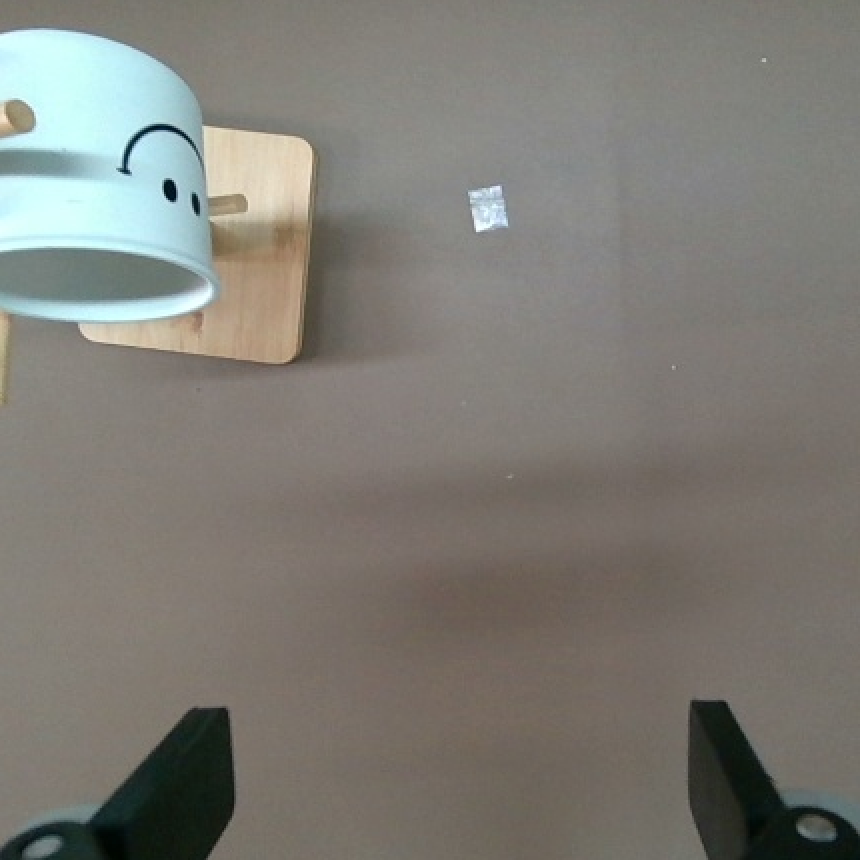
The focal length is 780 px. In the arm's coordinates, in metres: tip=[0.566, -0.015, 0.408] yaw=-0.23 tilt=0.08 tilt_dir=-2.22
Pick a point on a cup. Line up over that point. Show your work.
Cup: pixel (79, 171)
Going straight down, the gripper lands at: (518, 424)
Gap right in the picture ≈ -0.146 m
Gap up in the picture ≈ 0.137 m
Picture right, in the arm's axes = (cos(yaw), sin(yaw)) = (cos(-0.23), sin(-0.23)) = (0.974, -0.228)
Picture up, in the arm's axes = (-sin(yaw), cos(yaw)) = (0.228, 0.974)
Move = gap right · picture right + gap up · picture up = -0.146 · (0.974, -0.228) + 0.137 · (0.228, 0.974) = (-0.111, 0.167) m
Target = tip + move = (0.566, -0.015) + (-0.111, 0.167) = (0.455, 0.152) m
Length of the move = √((-0.111)² + 0.167²) = 0.201 m
Lined up to begin with (within 0.02 m)? 0.201 ≥ 0.02, so no
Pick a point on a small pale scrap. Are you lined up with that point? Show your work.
Small pale scrap: pixel (487, 207)
Going straight down, the gripper lands at: (518, 424)
Gap right in the picture ≈ -0.019 m
Gap up in the picture ≈ 0.157 m
Picture right, in the arm's axes = (cos(yaw), sin(yaw)) = (cos(-0.23), sin(-0.23)) = (0.974, -0.228)
Picture up, in the arm's axes = (-sin(yaw), cos(yaw)) = (0.228, 0.974)
Move = gap right · picture right + gap up · picture up = -0.019 · (0.974, -0.228) + 0.157 · (0.228, 0.974) = (0.017, 0.157) m
Target = tip + move = (0.566, -0.015) + (0.017, 0.157) = (0.583, 0.142) m
Length of the move = √(0.017² + 0.157²) = 0.158 m
Lined up (within 0.02 m)? 0.158 ≥ 0.02, so no
